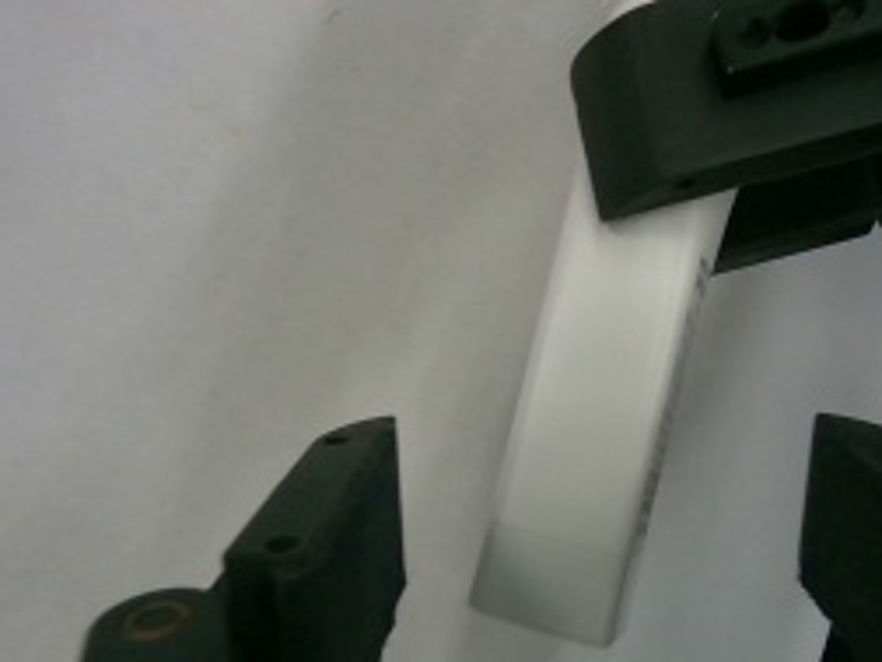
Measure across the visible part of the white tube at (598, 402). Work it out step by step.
Real size: about 5.4 cm
Edges: (543, 627), (645, 216)
Size in the image = sqrt((645 - 543)^2 + (627 - 216)^2) = 423 px
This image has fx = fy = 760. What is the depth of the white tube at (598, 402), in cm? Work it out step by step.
Distance from the camera = focal length * real size / size in the image = 760 * 5.4 / 423 = 9.7 cm
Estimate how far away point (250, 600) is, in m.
0.066
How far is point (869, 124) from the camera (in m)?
0.084
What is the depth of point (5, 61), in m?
0.156
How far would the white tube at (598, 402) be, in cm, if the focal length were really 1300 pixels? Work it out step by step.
Distance from the camera = focal length * real size / size in the image = 1300 * 5.4 / 423 = 16.6 cm
